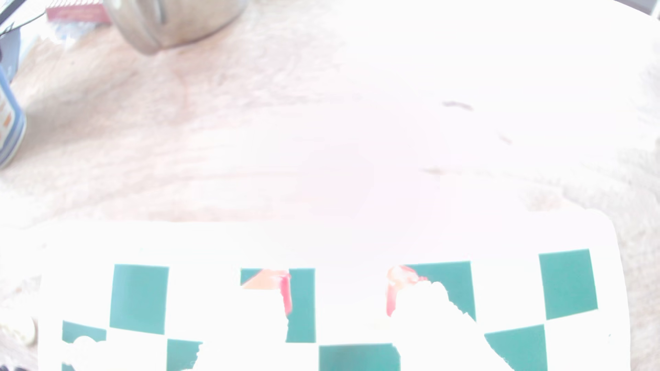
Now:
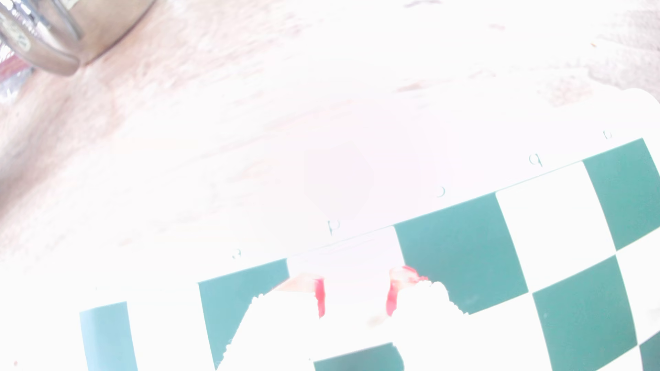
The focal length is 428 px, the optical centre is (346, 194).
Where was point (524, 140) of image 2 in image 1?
[501, 230]
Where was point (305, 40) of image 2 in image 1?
[363, 107]
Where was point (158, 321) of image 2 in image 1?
[197, 289]
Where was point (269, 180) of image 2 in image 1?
[315, 208]
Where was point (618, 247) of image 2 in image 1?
[548, 318]
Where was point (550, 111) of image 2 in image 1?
[525, 214]
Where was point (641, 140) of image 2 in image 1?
[587, 250]
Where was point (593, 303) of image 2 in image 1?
[520, 352]
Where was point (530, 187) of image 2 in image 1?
[496, 263]
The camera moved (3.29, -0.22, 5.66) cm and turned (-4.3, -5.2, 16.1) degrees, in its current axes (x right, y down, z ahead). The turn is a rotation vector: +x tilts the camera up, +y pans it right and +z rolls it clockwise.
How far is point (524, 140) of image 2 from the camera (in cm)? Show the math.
Match in image 1: (501, 230)
Lens distortion: too large to triangulate
Depth ≈ 14.5 cm
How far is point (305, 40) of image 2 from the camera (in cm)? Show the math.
Match in image 1: (363, 107)
Lens distortion: too large to triangulate
Depth ≈ 18.1 cm
